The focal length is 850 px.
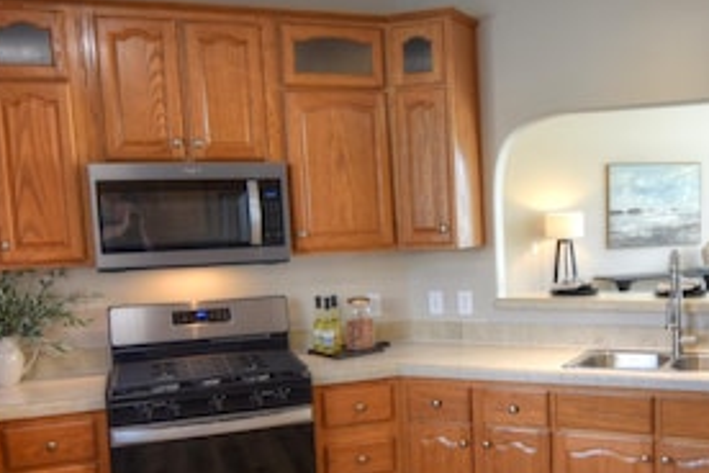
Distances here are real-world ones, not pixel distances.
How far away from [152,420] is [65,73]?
53.8 inches

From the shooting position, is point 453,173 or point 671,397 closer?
point 671,397

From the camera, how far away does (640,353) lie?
3.50 metres

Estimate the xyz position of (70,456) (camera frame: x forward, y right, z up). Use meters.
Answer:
(3.30, -1.02, -0.81)

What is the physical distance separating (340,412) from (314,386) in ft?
0.51

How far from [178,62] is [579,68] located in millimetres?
1671

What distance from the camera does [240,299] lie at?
3.91m

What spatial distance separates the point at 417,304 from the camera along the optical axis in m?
4.13

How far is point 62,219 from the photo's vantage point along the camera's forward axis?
3.55 metres

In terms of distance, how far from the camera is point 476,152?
12.6 feet

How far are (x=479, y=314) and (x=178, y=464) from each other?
1.49 meters

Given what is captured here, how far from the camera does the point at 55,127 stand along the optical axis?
3539 mm

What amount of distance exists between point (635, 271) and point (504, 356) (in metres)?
3.92

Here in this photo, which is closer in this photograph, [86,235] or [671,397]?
[671,397]

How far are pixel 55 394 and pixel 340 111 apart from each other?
5.22 feet

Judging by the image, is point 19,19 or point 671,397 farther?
point 19,19

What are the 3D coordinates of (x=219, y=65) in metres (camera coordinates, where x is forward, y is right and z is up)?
(3.66, -0.52, 0.69)

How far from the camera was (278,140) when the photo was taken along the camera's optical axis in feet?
12.2

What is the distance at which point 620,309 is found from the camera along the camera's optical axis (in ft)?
11.9

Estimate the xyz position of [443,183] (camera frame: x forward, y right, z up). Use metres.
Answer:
(3.76, 0.40, 0.23)

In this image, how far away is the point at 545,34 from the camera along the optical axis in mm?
3753
